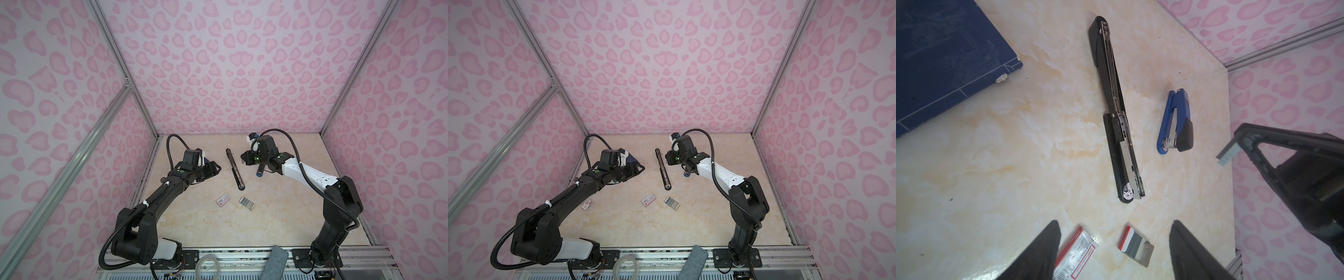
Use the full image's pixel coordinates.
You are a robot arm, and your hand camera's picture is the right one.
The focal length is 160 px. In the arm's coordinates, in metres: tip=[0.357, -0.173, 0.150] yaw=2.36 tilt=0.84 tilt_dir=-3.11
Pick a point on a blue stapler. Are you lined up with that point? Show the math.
Blue stapler: pixel (1175, 124)
Spot straight below the gripper: (1045, 191)
Error right in the picture ≈ 0.272 m
Error up in the picture ≈ 0.114 m
Picture right, in the arm's axes = (cos(yaw), sin(yaw)) = (cos(2.36), sin(2.36)) = (-0.710, 0.704)
Picture up, in the arm's axes = (-sin(yaw), cos(yaw)) = (-0.704, -0.710)
Move = error right · picture right + error up · picture up = 0.272 · (-0.710, 0.704) + 0.114 · (-0.704, -0.710) = (-0.273, 0.111) m
New position = tip + move = (0.357, -0.173) + (-0.273, 0.111) = (0.084, -0.062) m
Distance to move = √((-0.273)² + 0.111²) = 0.295 m
Lined up (within 0.02 m)? 0.295 ≥ 0.02, so no
